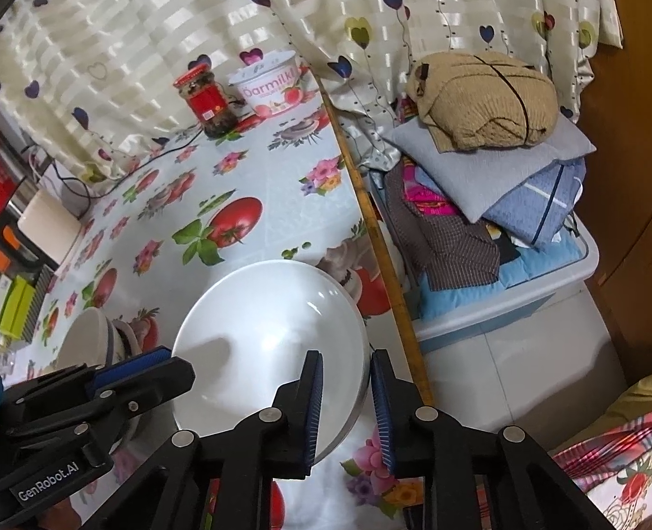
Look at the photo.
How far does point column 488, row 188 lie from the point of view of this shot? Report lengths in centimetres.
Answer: 41 centimetres, roughly.
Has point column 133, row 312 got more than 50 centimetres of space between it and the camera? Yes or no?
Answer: No
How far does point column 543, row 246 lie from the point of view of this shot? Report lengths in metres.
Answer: It's 0.41 metres away.
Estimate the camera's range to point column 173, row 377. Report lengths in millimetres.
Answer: The depth is 119 millimetres.
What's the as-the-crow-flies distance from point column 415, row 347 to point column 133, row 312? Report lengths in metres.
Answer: Roughly 0.30 metres.
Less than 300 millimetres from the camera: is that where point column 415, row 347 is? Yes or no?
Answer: Yes
